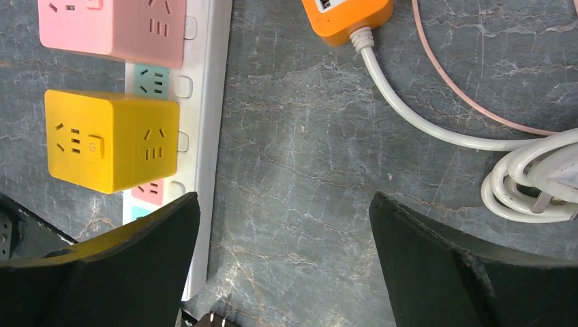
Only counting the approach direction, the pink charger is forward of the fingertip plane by 83 mm.
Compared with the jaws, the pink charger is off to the left.
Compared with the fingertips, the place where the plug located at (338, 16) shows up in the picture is higher.
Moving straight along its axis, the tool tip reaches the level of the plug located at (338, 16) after 97 mm.
